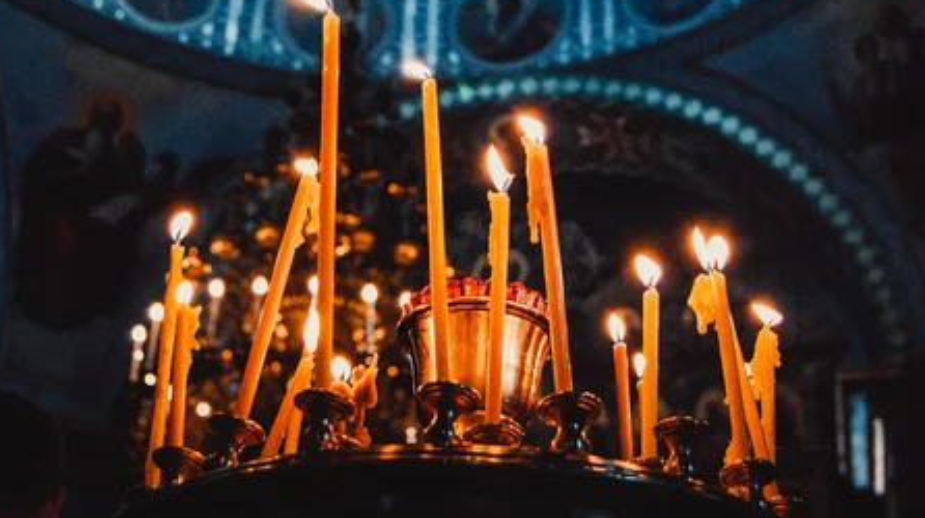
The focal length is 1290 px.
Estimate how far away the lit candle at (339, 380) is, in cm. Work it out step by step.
Edges: (341, 355), (341, 395)
True size ≈ 9.4 cm
Size in pixels = 395 − 355 = 40 px
Distance = focal length × true size / size in pixels = 1290 × 9.4 / 40 = 303.1 cm
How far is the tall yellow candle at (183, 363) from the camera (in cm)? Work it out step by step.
Edges: (189, 281), (178, 447)
True size ≈ 31.0 cm
Size in pixels = √((189 − 178)² + (447 − 281)²) = 166 px
Distance = focal length × true size / size in pixels = 1290 × 31.0 / 166 = 240.9 cm
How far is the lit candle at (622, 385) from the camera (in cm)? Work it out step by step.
Edges: (614, 310), (631, 461)
True size ≈ 31.9 cm
Size in pixels = √((631 − 614)² + (461 − 310)²) = 152 px
Distance = focal length × true size / size in pixels = 1290 × 31.9 / 152 = 270.7 cm
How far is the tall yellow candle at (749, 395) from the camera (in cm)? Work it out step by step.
Edges: (730, 325), (769, 459)
True size ≈ 24.6 cm
Size in pixels = √((769 − 730)² + (459 − 325)²) = 140 px
Distance = focal length × true size / size in pixels = 1290 × 24.6 / 140 = 226.7 cm
